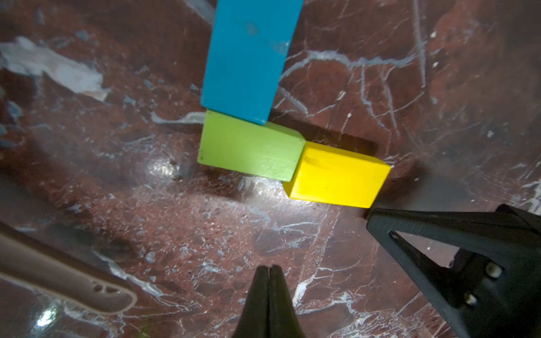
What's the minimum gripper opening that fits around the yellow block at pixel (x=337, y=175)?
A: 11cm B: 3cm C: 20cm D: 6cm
B: 3cm

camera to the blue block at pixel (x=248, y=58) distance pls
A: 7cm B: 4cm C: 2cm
A: 7cm

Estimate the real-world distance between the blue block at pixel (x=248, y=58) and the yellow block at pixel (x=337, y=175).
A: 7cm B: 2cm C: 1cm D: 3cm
A: 7cm

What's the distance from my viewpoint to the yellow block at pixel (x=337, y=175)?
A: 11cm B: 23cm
A: 11cm

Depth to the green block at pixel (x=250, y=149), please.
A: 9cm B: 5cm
A: 9cm

